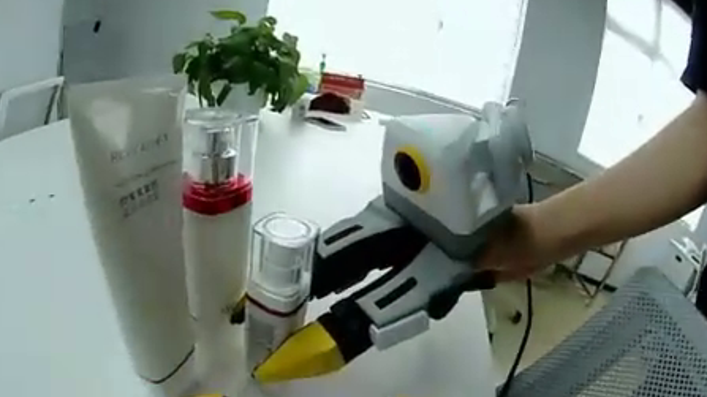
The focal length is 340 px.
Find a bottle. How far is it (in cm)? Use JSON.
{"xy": [283, 239], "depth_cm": 15.4}
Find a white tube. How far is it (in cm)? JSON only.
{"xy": [125, 120], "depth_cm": 10.4}
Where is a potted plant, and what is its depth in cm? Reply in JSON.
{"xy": [249, 65], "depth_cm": 75.6}
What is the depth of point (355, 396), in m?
0.223
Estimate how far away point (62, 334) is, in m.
0.210
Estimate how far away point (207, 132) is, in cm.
15.1
